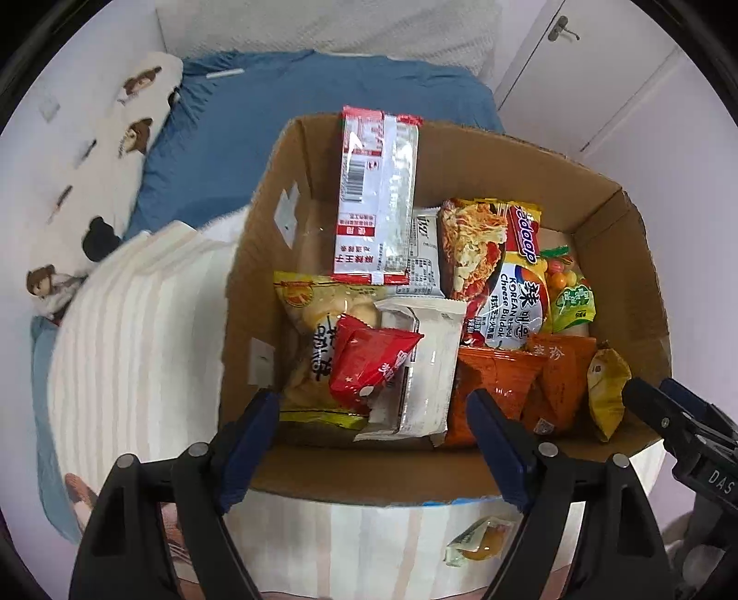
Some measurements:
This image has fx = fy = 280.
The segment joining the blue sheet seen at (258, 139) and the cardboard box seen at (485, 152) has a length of 65.8cm.
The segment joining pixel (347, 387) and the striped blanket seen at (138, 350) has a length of 18.7cm.
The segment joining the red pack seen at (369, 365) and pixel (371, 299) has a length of 6.1cm.
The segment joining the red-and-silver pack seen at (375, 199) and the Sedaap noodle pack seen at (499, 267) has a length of 11.2cm.
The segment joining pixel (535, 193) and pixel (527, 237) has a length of 5.1cm.
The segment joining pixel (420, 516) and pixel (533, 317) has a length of 18.8cm.
